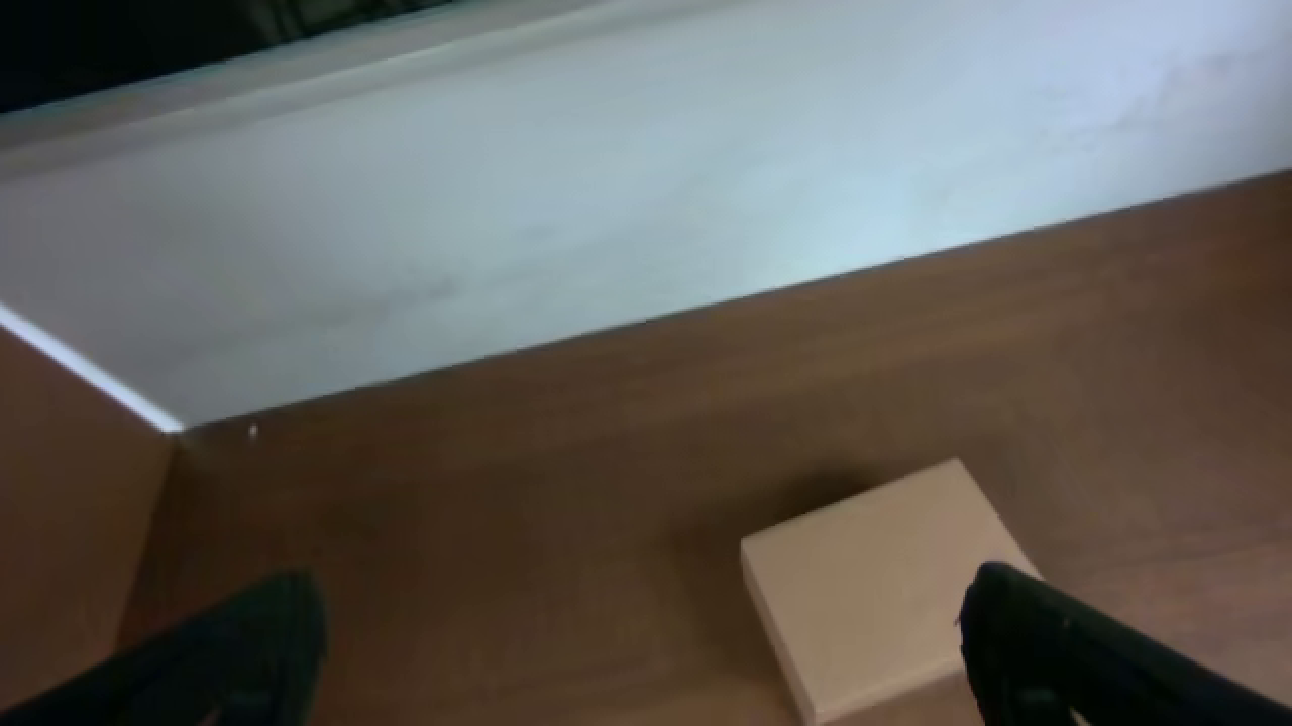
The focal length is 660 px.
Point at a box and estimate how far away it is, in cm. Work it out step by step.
Pixel: (858, 571)
Edges: (770, 637), (1012, 540)
Size in pixels = sqrt((1012 - 770)^2 + (637 - 540)^2) = 261 px
Real size ≈ 20.0 cm
Depth = focal length * real size / size in pixels = 660 * 20.0 / 261 = 50.6 cm
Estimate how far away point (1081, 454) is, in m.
0.639
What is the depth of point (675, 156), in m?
0.642
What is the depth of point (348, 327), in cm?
74.4
